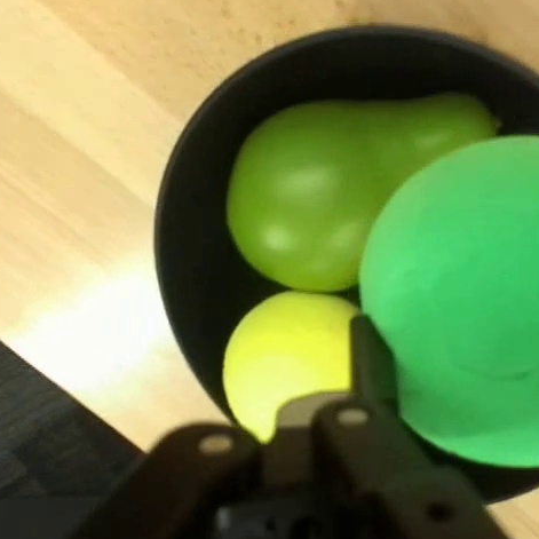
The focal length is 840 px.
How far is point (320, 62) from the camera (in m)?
0.254
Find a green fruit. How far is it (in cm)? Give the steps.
Location: (308, 198)
Endpoints: (250, 265), (405, 99)
Size in pixels = √((405 − 250)² + (265 − 99)²) = 227 px
Real size ≈ 7.6 cm
Depth = focal length × real size / size in pixels = 840 × 7.6 / 227 = 28.1 cm
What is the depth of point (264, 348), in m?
0.277
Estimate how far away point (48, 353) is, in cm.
42.0
